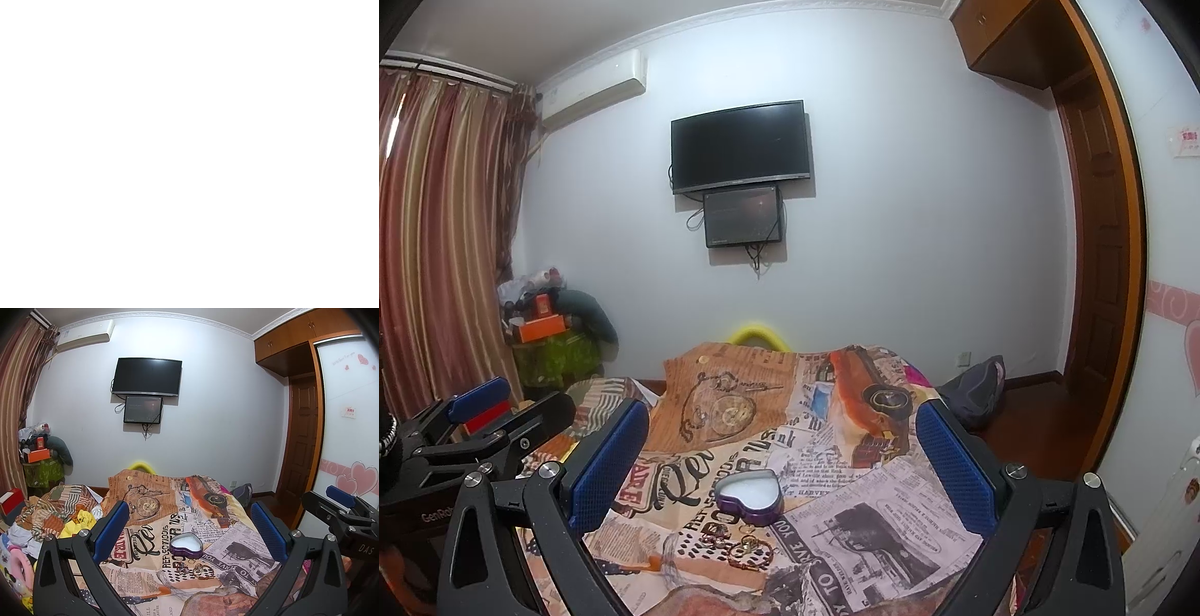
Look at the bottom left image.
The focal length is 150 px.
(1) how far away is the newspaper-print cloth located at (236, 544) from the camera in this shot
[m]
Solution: Depth: 0.411 m.
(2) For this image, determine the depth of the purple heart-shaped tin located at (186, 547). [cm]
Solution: I'd say 38.4 cm.
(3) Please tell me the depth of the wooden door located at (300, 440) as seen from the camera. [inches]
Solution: 63.6 in, roughly.
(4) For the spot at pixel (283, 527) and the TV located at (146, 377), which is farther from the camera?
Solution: The more distant is the TV located at (146, 377).
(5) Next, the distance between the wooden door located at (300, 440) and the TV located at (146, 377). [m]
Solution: I'd say 2.125 m.
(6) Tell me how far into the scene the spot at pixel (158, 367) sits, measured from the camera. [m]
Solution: Approximately 1.301 m.
